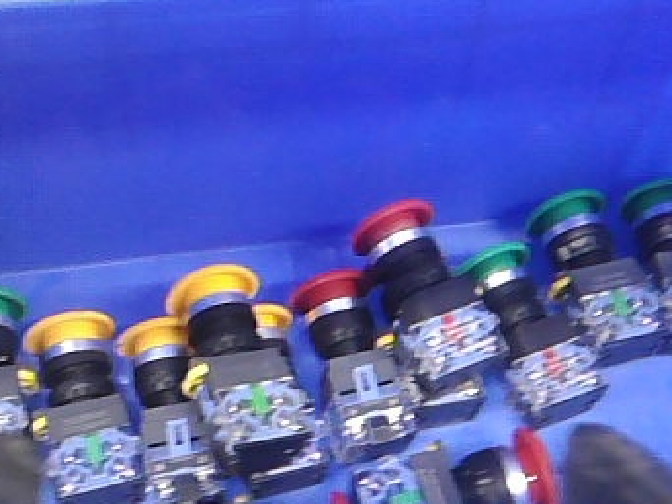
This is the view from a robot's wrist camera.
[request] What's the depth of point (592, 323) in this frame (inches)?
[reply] About 16.7 in
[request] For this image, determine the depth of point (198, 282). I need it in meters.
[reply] About 0.382 m
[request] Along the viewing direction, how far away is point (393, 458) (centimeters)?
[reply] About 38.5 cm
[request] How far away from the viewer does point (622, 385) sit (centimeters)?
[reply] About 43.9 cm
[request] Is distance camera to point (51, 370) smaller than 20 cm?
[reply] No
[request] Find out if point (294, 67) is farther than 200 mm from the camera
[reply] Yes
